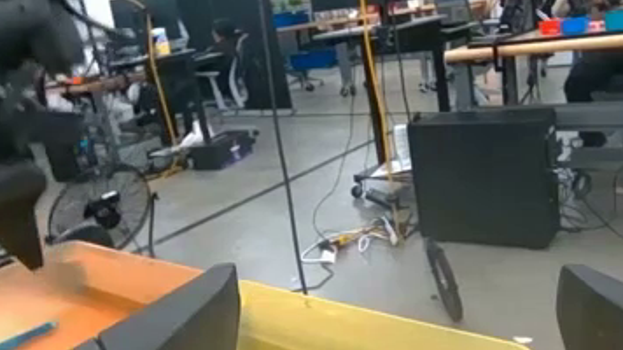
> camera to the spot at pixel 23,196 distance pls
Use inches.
17.2 inches
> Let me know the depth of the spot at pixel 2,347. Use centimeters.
53.8 centimeters
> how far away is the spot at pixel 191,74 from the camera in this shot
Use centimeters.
507.2 centimeters
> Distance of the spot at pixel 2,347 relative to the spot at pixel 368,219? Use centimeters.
268.7 centimeters
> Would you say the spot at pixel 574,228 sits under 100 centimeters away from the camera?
No
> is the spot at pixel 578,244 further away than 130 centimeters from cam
Yes
